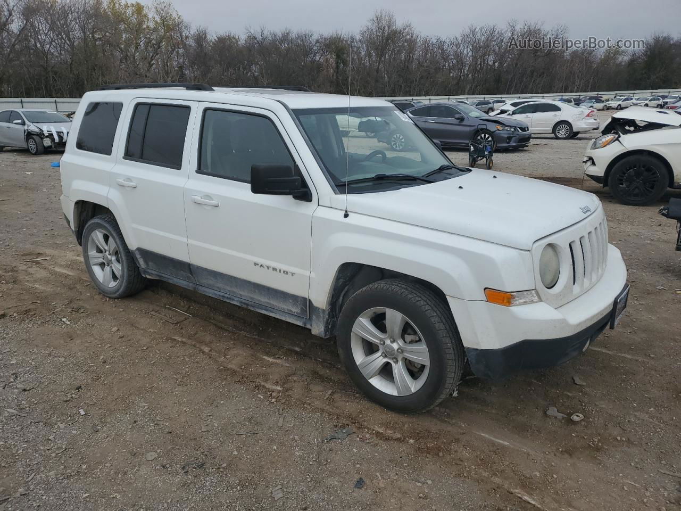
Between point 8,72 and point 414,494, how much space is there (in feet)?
177

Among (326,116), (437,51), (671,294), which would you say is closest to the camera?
(326,116)

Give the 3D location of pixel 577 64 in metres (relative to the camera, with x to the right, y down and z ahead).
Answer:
(30.15, -24.33, 67.62)

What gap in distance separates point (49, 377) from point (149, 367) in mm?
695

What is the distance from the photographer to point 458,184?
3.78 metres

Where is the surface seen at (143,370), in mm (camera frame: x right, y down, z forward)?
(-1498, 871, 4039)

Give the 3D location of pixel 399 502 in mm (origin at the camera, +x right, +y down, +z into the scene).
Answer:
(303, 1261, 2713)

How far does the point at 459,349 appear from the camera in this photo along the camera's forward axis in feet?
10.3

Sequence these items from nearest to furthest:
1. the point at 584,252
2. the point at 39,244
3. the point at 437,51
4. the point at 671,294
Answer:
the point at 584,252, the point at 671,294, the point at 39,244, the point at 437,51

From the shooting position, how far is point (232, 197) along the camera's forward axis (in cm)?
383

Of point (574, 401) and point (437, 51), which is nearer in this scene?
point (574, 401)

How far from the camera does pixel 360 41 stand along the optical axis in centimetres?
714

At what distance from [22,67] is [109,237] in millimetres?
50891

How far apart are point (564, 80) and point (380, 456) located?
248ft

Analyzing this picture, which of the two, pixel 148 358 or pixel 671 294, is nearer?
pixel 148 358

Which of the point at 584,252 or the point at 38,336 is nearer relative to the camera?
the point at 584,252

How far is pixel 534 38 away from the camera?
54062mm

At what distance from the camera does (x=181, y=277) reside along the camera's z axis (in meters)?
4.51

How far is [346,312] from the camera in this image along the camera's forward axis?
3.43 m

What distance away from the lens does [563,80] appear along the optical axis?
6850cm

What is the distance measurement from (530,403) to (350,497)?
5.00 feet

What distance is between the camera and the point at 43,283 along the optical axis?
5766 mm

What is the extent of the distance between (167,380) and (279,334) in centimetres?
106
